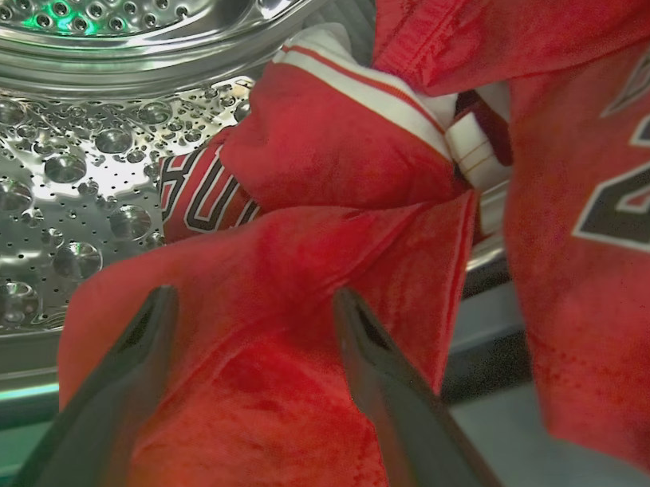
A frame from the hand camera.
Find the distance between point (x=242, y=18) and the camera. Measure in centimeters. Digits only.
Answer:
29.9
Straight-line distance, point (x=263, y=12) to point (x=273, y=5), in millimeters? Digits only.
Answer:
9
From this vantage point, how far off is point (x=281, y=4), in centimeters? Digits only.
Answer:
29.5
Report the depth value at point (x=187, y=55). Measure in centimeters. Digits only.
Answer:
29.6
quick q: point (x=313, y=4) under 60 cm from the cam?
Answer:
yes
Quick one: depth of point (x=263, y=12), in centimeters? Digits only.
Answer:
29.8
